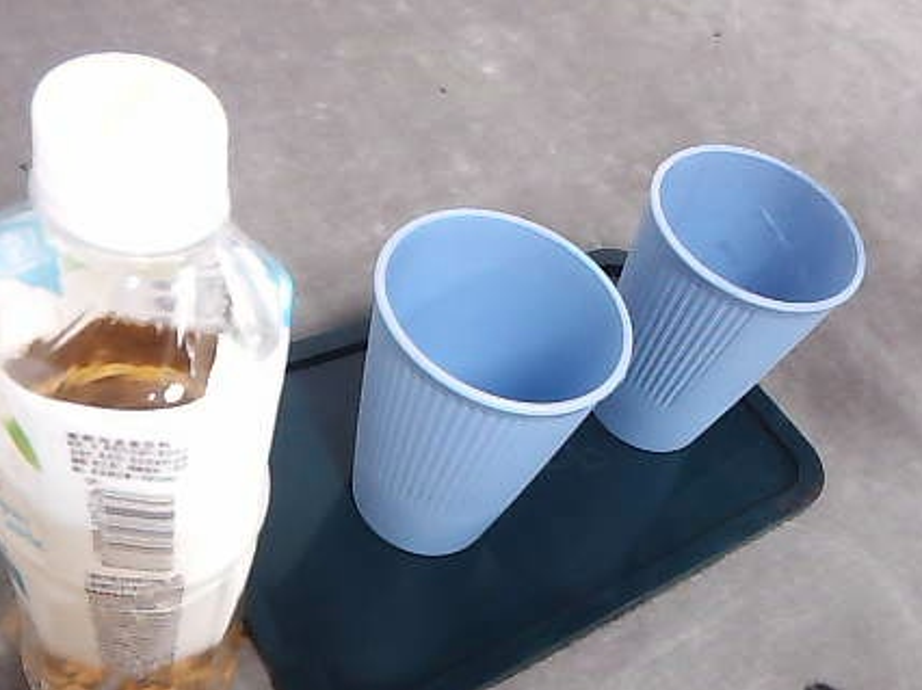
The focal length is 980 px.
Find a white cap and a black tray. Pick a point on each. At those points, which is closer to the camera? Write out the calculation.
White cap: at (128, 169), depth ≈ 15.6 cm
Black tray: at (373, 634), depth ≈ 34.7 cm
Comparison: 15.6 < 34.7
Closer: white cap
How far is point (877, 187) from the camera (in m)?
0.599
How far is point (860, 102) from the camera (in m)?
0.647
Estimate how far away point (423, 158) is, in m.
0.501
